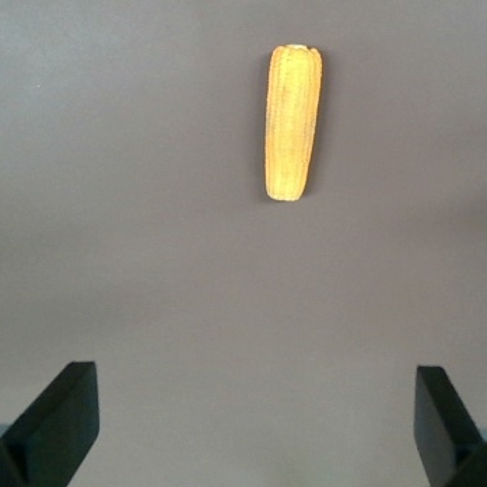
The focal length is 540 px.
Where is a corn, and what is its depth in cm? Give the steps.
Pixel: (295, 66)
Edge pixels: (286, 201), (297, 46)
Size in the image = √((297 - 286)² + (201 - 46)²) = 155 px
Actual size ≈ 15.5 cm
Distance from the camera = focal length · actual size / size in the image = 540 · 15.5 / 155 = 54.0 cm
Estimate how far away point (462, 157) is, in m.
0.581
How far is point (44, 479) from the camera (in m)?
0.120
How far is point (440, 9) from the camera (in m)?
0.545
